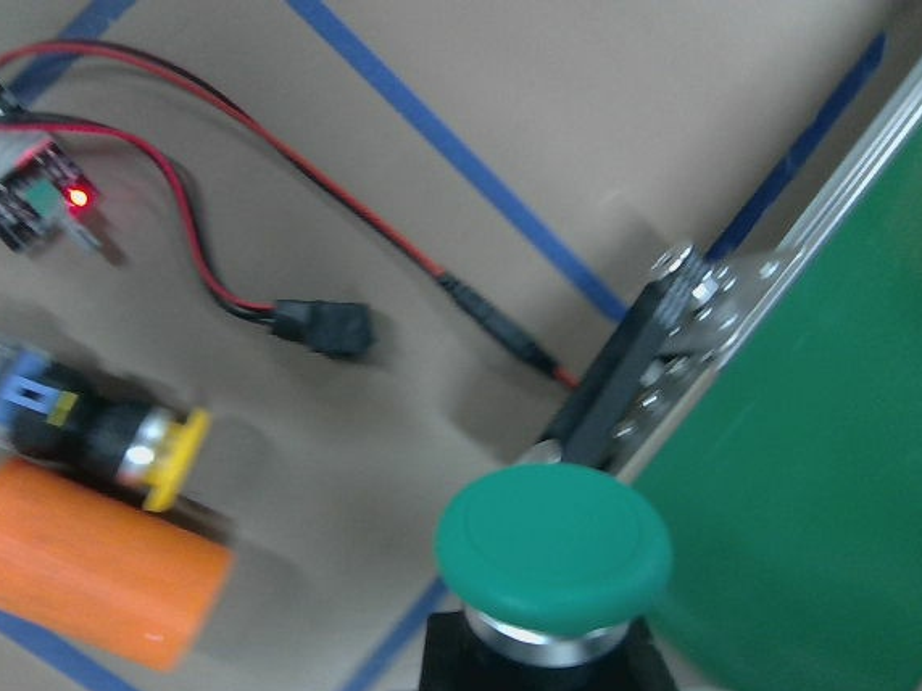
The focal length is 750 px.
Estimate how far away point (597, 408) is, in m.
0.260
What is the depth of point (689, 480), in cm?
26.0
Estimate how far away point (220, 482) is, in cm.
28.8
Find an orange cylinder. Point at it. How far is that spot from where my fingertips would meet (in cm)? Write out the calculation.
Where the fingertips would meet: at (532, 656), depth ≈ 16.0 cm
Orange cylinder: at (57, 554), depth ≈ 23.8 cm
Forward = object depth - fingertip depth = 23.8 - 16.0 = 7.8 cm
Right of the fingertips ≈ -14.6 cm
Down from the fingertips ≈ -0.4 cm
Total distance = √(forward² + right² + down²) = √(7.8² + (-14.6)² + (-0.4)²) = 16.6 cm
